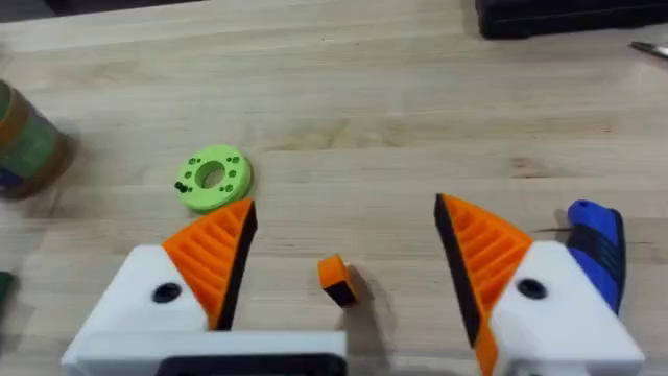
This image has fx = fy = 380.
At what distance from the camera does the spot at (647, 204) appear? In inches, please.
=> 14.5 in
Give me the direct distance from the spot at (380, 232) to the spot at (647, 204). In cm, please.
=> 26.0 cm
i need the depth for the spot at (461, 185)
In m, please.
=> 0.413 m
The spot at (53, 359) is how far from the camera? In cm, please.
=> 40.0 cm
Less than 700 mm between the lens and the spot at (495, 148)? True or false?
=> True
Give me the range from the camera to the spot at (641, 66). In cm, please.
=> 44.3 cm
